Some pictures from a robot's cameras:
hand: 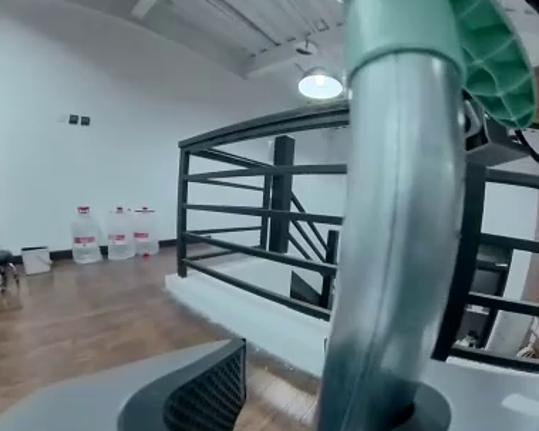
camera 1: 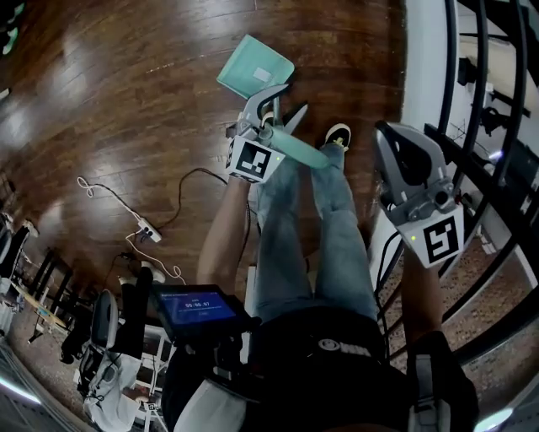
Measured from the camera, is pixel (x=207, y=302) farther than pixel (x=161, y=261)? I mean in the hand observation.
No

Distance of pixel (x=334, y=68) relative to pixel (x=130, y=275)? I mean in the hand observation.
About 13.0 feet

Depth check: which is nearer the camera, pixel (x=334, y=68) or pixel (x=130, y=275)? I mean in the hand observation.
Pixel (x=130, y=275)

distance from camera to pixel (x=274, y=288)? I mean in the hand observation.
About 6.8 feet

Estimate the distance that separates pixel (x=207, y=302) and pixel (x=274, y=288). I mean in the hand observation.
About 3.6 feet

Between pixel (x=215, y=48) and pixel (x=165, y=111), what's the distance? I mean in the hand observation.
About 4.1 feet

